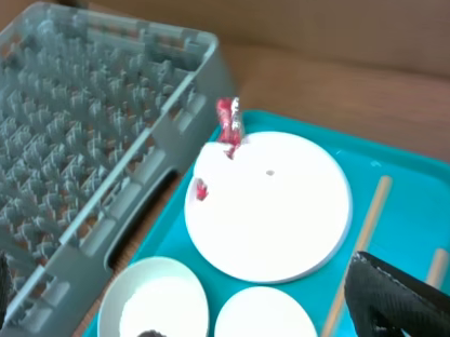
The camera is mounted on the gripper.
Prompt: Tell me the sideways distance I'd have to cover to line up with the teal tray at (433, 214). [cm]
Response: Just about 26.0 cm right.

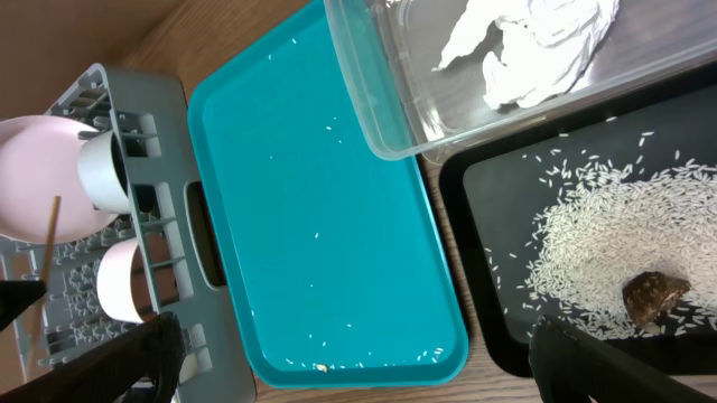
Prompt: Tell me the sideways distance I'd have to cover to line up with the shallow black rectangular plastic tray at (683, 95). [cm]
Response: Just about 22.8 cm right.

